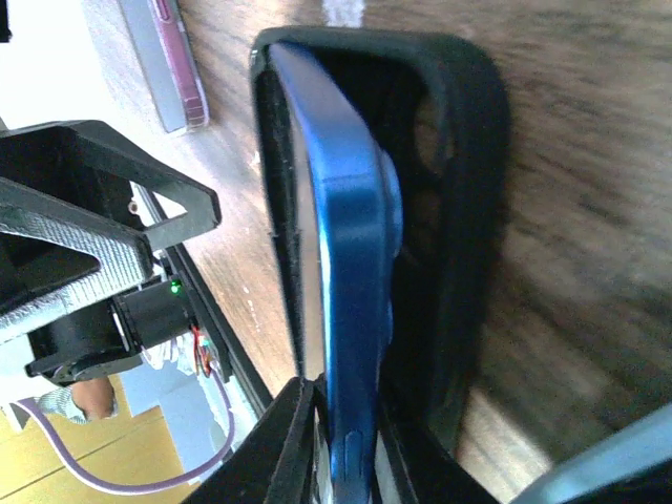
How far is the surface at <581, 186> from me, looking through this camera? 6 centimeters
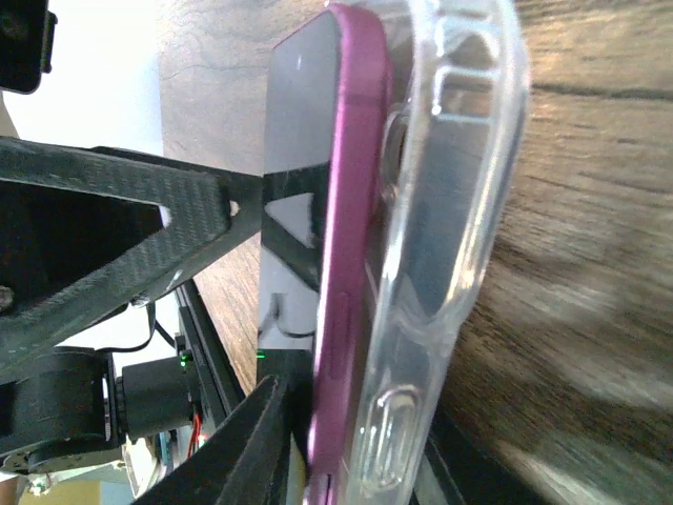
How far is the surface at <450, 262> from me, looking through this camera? 6 centimeters
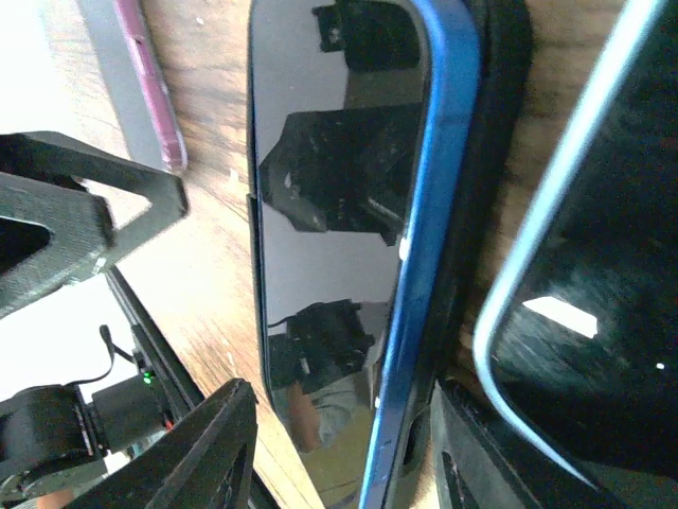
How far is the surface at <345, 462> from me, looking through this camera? 12 centimeters
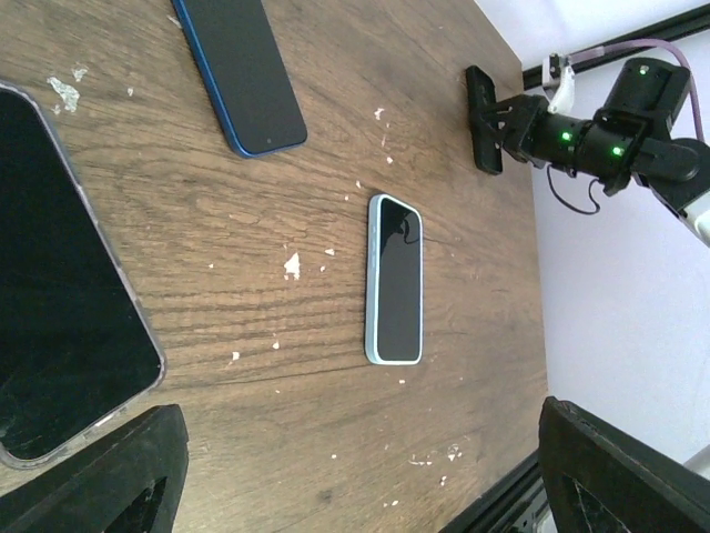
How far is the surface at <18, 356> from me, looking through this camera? 17 centimeters
